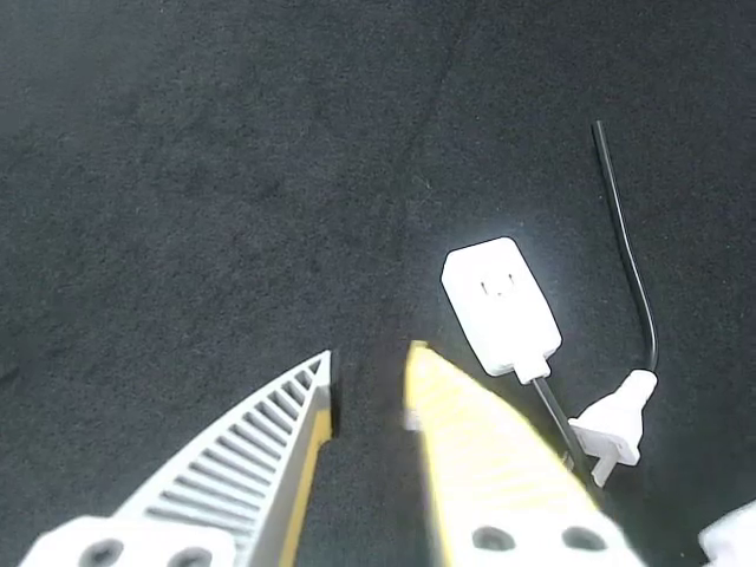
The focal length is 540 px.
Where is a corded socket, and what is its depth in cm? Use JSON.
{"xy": [497, 300], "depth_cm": 20.4}
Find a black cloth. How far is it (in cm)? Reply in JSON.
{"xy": [242, 183], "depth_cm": 25.2}
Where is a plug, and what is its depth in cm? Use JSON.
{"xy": [607, 430], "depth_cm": 18.4}
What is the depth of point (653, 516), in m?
0.188
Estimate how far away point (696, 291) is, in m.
0.229
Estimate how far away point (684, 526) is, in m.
0.186
